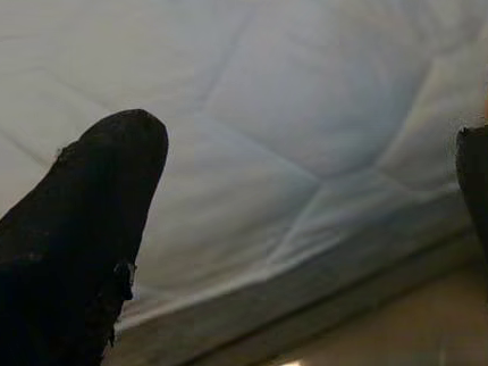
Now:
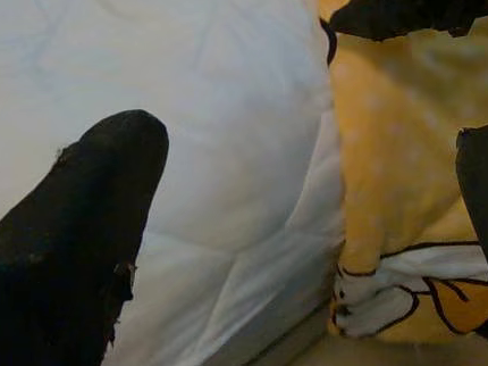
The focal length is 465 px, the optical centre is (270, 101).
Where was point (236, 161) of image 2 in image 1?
[341, 87]
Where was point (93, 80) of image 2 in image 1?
out of view
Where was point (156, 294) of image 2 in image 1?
[240, 199]
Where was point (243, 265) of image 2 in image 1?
[327, 193]
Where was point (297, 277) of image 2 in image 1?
[372, 225]
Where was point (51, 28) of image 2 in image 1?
out of view
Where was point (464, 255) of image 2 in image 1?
out of view
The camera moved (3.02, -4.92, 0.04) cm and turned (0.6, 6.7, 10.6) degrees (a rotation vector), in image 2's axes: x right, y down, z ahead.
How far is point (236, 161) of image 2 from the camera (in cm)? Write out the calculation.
Same point in image 1: (341, 87)
Lens distortion: small
Without the rotation = (341, 87) rotated by (-0.6, -6.7, -10.6) degrees = (283, 84)
Disparity in y = 84 - 161 = -77 px
Pixels from centre = 84 - 101 = -17 px
Depth = (focal length * move down - pixels from centre * move ahead) / disparity = (465 * (-4.92) - (-17) * 0.04) / (-77) = (-2287.8 - (-0.68)) / (-77) = -2287.12 / (-77) = 29.7 cm
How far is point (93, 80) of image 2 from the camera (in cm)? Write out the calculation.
Same point in image 1: out of view, so can't triangulate
Estimated depth ~ 31.7 cm
